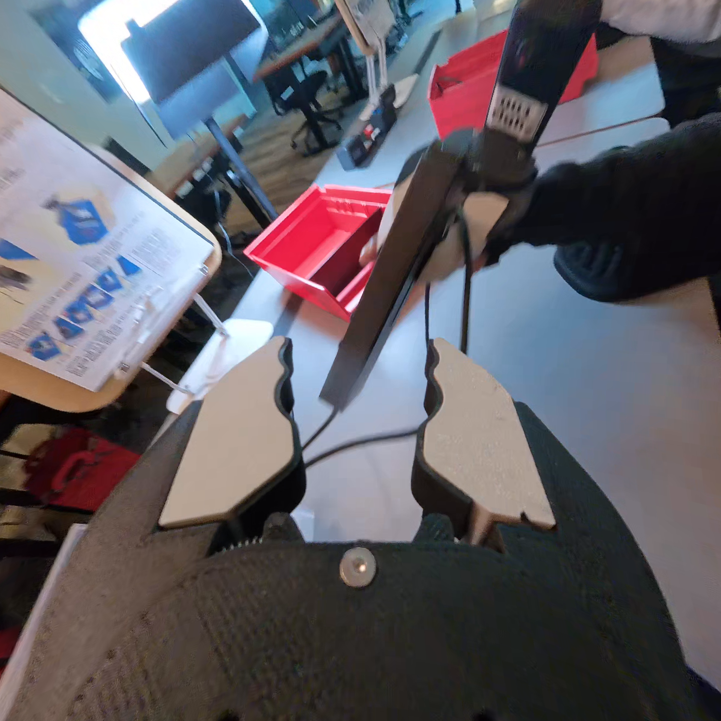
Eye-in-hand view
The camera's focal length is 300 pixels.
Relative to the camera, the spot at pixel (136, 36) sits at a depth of 372 mm.
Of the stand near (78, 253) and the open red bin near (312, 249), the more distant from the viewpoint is the open red bin.
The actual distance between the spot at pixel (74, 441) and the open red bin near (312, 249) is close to 1744 mm.
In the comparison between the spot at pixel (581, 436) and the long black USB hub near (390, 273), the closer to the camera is the long black USB hub near (390, 273).
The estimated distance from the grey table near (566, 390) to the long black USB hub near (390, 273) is 266 mm.
